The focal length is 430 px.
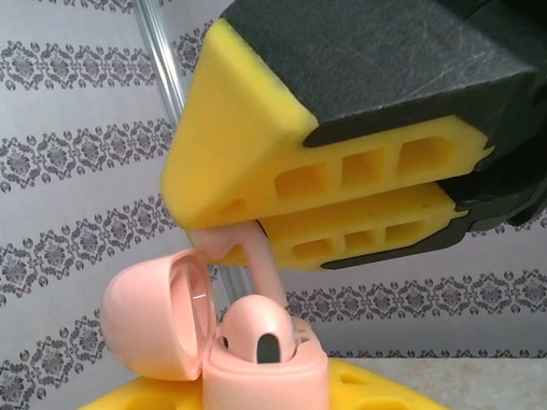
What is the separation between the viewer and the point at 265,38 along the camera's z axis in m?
0.078

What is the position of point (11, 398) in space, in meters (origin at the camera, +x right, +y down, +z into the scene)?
(-0.324, 0.240, 0.499)

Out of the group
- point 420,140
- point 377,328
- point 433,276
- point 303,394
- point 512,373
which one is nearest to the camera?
point 303,394

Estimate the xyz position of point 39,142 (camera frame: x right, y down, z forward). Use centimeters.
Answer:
(-33.6, -8.9, 60.1)

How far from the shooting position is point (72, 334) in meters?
0.584

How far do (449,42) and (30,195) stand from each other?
0.622 metres

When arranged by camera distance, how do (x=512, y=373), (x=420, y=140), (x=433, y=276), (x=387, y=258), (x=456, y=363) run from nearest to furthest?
(x=420, y=140)
(x=387, y=258)
(x=512, y=373)
(x=456, y=363)
(x=433, y=276)

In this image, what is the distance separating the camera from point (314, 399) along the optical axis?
0.200 feet

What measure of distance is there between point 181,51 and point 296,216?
31.66 inches

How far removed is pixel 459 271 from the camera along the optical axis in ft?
2.240

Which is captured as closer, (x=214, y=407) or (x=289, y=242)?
(x=214, y=407)

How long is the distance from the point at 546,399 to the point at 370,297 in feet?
1.014

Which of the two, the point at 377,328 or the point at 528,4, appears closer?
the point at 528,4

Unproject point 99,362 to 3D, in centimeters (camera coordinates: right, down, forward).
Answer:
(-25.8, 23.4, 60.9)

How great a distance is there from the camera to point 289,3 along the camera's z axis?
8.1cm

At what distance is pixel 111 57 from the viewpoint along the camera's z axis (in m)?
0.743

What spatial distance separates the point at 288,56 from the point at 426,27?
0.023 meters

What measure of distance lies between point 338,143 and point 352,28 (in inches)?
0.81

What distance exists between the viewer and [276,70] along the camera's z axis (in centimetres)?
7.3

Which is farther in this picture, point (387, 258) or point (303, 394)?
point (387, 258)

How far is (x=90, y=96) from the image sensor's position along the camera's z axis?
0.692 m

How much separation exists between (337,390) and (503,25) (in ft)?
0.227

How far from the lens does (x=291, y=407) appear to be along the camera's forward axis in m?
0.059
